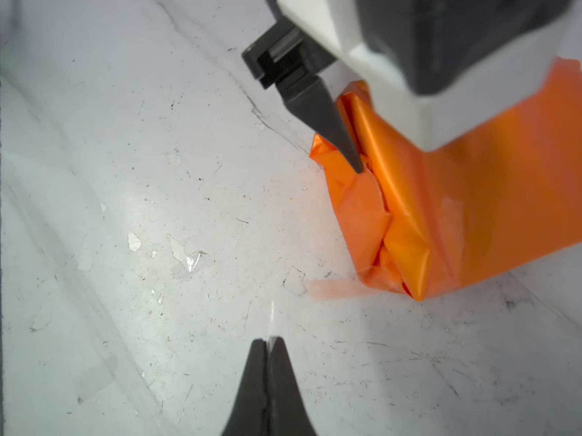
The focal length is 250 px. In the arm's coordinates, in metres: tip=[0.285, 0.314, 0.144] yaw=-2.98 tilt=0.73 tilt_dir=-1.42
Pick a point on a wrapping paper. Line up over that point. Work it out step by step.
Wrapping paper: at (447, 215)
Spot straight below the gripper: (264, 313)
Gap right in the picture ≈ 0.112 m
Gap up in the picture ≈ 0.063 m
Picture right, in the arm's axes = (cos(yaw), sin(yaw)) = (cos(-2.98), sin(-2.98)) = (-0.987, -0.161)
Picture up, in the arm's axes = (-sin(yaw), cos(yaw)) = (0.161, -0.987)
Move = gap right * picture right + gap up * picture up = 0.112 * (-0.987, -0.161) + 0.063 * (0.161, -0.987) = (-0.100, -0.080) m
Target = tip + move = (0.285, 0.314) + (-0.100, -0.080) = (0.185, 0.234) m
Distance to move = sqrt((-0.100)^2 + (-0.080)^2) = 0.128 m
Lined up before the move (within 0.02 m)? 0.128 >= 0.02, so no
